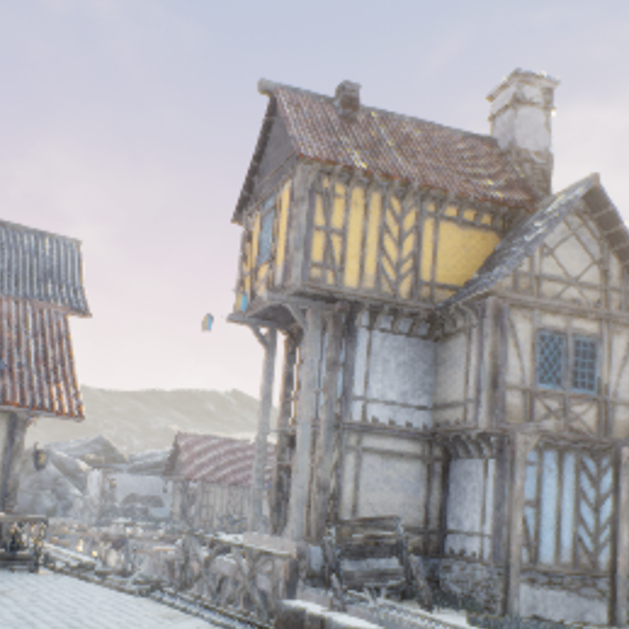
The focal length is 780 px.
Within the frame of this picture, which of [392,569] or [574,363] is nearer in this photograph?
[392,569]

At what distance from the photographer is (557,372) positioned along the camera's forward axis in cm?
1878

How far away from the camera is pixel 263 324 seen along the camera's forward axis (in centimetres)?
2177

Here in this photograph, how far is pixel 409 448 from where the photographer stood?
19619mm

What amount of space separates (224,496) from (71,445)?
2467cm

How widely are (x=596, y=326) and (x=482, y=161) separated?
597cm

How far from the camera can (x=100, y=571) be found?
14.6 metres

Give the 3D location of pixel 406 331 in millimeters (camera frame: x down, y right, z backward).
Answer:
(506, 2196, -20235)

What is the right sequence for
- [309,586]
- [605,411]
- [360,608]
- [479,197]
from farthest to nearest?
1. [479,197]
2. [605,411]
3. [309,586]
4. [360,608]

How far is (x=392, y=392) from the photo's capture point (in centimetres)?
1973

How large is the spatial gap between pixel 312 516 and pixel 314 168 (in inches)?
336

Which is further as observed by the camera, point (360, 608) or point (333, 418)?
point (333, 418)

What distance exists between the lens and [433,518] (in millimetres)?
19538

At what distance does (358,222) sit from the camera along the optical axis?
19547 millimetres

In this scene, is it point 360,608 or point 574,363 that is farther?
point 574,363

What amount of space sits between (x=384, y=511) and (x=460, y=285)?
234 inches

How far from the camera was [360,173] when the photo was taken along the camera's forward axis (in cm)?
1932

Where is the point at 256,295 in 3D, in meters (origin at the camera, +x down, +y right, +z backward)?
(-0.42, -1.49, -18.99)

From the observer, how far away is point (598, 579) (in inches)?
720

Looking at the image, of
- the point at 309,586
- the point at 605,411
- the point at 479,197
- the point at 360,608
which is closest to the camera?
the point at 360,608

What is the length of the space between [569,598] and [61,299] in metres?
15.9

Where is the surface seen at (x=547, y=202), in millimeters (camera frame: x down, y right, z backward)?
(-2654, 5588, -20813)

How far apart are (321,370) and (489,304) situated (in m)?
4.54
